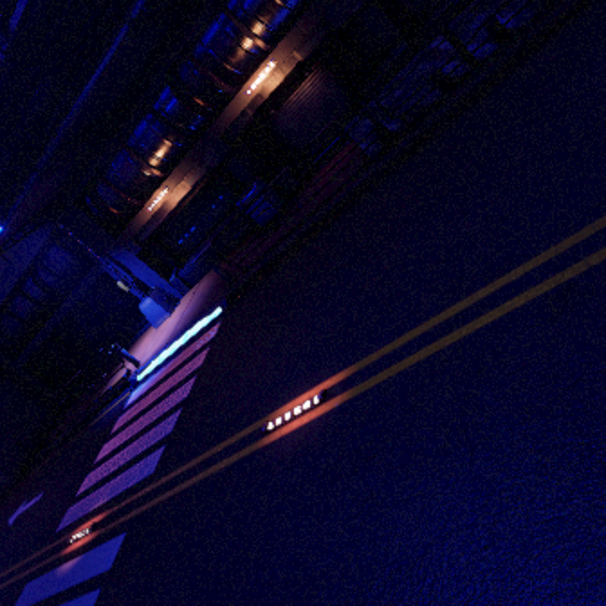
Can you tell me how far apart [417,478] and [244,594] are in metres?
2.32

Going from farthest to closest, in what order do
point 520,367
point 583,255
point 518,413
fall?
point 583,255, point 520,367, point 518,413

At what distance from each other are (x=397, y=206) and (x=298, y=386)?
3962 millimetres

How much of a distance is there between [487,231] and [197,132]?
12140 mm

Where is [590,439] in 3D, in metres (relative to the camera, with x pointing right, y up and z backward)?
(1.98, -0.98, -4.47)

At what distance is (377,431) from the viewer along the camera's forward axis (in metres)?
6.36

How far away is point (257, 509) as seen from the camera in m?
7.04

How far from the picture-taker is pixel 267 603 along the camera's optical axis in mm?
5648

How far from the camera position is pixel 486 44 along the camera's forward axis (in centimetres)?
1182

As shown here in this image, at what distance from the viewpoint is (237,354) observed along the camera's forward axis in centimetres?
1182

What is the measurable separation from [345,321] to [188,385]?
5441 mm

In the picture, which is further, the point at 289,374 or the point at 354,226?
the point at 354,226

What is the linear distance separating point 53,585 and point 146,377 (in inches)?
280

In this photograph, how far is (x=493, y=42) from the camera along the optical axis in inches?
464

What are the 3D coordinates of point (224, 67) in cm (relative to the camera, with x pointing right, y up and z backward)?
(-223, 634, -1585)

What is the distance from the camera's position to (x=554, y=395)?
499 cm

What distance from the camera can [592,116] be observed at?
7.77 metres

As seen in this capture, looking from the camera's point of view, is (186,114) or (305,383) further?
(186,114)

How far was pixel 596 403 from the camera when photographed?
4662 millimetres

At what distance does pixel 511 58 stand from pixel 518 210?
16.2ft

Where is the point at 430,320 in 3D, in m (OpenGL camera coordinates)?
(1.43, -0.22, -7.20)

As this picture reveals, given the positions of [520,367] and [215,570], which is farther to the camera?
[215,570]

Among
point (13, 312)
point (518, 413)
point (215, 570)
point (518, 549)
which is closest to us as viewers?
point (518, 549)
